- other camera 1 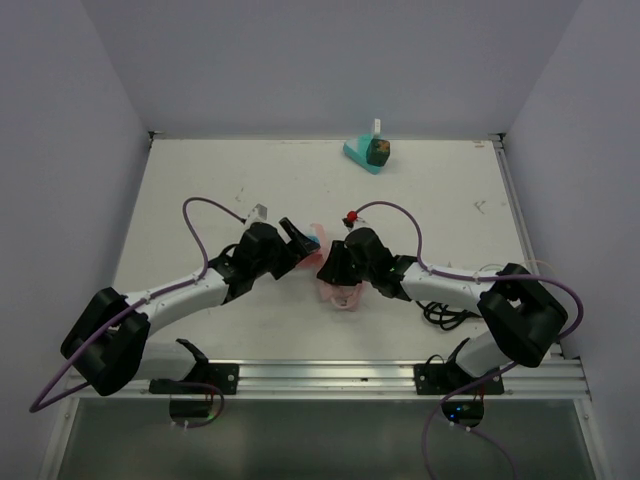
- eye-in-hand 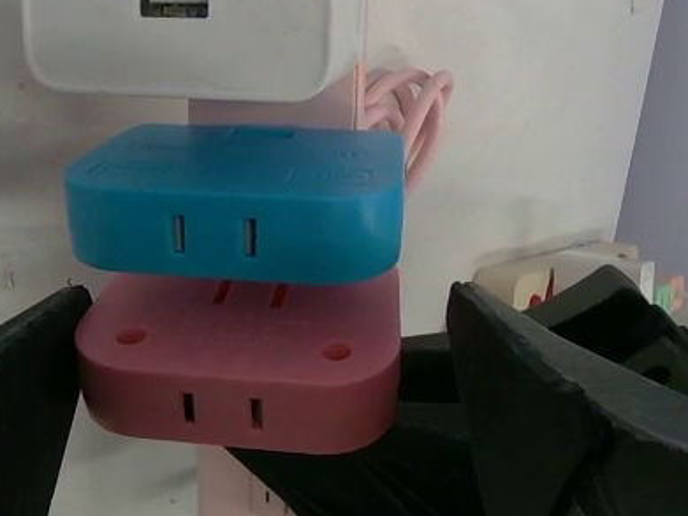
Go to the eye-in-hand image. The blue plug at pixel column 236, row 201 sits 3.9 centimeters from the gripper's fingertips.
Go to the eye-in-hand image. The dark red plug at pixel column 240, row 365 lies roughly 2.9 centimeters from the fingertips.
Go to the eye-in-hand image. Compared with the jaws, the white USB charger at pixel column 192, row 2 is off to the left.
